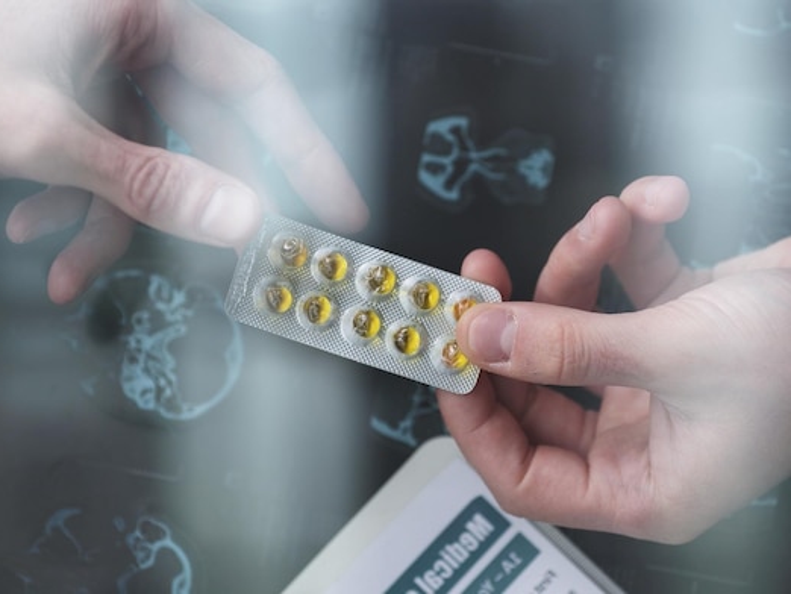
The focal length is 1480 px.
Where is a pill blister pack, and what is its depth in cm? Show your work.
Location: (355, 303)
Edge pixels: (237, 264), (479, 370)
Size in the image = sqrt((479 - 237)^2 + (370 - 264)^2) = 264 px
Physical size: about 8.2 cm
Depth = focal length * physical size / size in the image = 1480 * 8.2 / 264 = 46.0 cm
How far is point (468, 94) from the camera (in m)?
0.550
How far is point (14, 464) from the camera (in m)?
0.532
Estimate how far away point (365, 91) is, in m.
0.549
